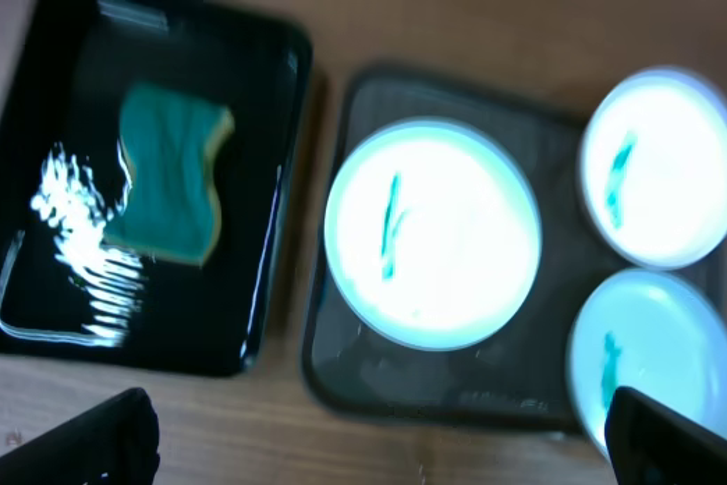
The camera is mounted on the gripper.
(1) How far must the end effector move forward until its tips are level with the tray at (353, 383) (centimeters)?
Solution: approx. 20.3 cm
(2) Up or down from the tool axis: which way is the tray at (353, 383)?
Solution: down
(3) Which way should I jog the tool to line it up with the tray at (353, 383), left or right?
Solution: left
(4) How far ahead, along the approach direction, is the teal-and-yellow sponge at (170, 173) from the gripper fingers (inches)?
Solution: approx. 9.1 in
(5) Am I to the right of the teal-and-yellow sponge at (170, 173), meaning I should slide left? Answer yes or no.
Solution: yes
